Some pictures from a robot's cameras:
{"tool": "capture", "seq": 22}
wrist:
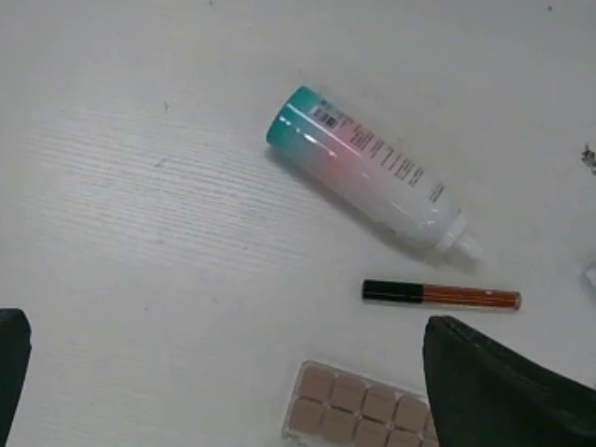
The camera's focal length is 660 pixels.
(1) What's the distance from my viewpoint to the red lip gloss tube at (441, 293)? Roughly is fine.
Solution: 0.43 m
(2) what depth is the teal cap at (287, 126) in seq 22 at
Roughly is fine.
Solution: 0.42 m
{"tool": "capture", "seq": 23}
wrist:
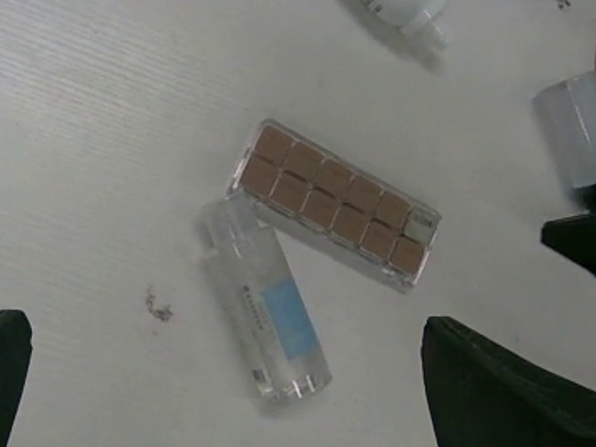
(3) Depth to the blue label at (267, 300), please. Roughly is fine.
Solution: 0.34 m
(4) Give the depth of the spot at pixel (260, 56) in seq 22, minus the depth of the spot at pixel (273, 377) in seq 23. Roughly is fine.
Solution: 0.12 m
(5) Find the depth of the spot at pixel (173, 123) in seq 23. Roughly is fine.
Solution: 0.38 m
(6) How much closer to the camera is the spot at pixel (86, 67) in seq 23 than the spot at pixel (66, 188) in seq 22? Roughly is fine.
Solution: 0.07 m
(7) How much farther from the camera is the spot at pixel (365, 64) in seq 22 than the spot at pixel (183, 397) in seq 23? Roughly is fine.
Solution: 0.11 m
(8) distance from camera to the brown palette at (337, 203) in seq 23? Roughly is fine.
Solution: 0.39 m
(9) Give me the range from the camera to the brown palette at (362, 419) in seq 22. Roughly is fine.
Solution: 0.41 m
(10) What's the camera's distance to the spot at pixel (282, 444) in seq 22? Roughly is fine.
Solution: 0.41 m
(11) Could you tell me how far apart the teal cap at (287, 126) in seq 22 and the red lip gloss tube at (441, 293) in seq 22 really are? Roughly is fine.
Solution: 0.15 m
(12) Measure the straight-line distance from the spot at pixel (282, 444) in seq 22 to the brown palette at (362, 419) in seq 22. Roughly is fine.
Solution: 0.05 m
